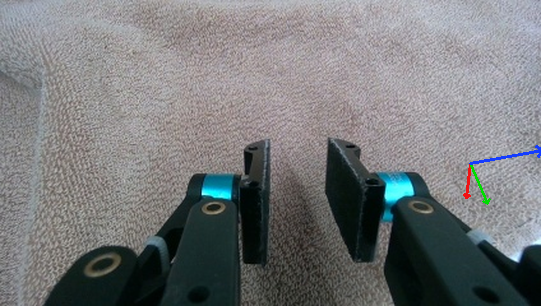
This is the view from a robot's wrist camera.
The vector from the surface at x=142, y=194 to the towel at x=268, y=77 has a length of 10.2 centimeters.
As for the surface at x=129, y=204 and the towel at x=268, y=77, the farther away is the towel at x=268, y=77.
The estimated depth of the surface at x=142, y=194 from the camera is 14.3 centimeters.
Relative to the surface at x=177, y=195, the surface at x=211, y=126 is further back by 2.2 centimeters.
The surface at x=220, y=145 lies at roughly 15.5 centimeters from the camera.
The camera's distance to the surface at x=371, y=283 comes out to 10.7 centimeters.
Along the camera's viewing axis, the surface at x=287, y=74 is 17.9 centimeters out.
